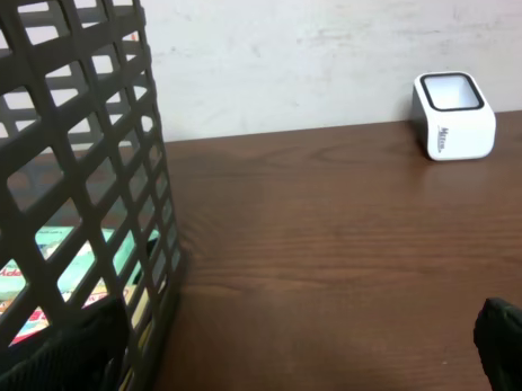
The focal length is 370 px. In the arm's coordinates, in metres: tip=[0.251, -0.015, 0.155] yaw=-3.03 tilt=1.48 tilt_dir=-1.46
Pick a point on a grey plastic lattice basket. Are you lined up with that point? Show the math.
Grey plastic lattice basket: at (74, 171)
Spot straight below the gripper: below the image
Offset right in the image ≈ -0.095 m
Offset up in the image ≈ 0.072 m
Image right, in the arm's axes = (cos(yaw), sin(yaw)) = (cos(-3.03), sin(-3.03)) = (-0.994, -0.111)
Image up, in the arm's axes = (-sin(yaw), cos(yaw)) = (0.111, -0.994)
Move = offset right · image right + offset up · image up = -0.095 · (-0.994, -0.111) + 0.072 · (0.111, -0.994) = (0.102, -0.061) m
Target = tip + move = (0.251, -0.015) + (0.102, -0.061) = (0.353, -0.076) m
Length of the move = √(0.102² + (-0.061)²) = 0.119 m
Lined up (within 0.02 m)? 0.119 ≥ 0.02, so no
